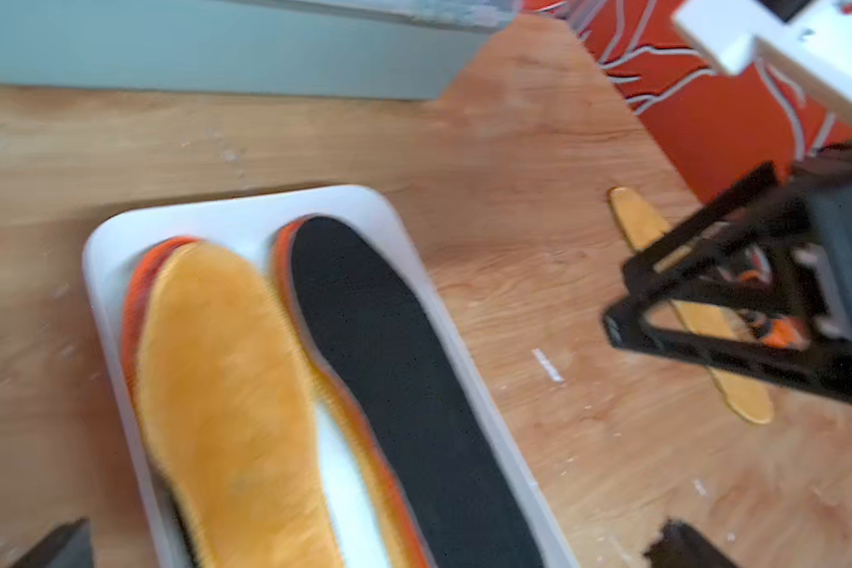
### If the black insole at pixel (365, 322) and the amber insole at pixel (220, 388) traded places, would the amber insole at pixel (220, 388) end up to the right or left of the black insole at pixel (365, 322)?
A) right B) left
A

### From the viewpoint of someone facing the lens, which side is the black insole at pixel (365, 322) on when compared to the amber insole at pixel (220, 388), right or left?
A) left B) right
A

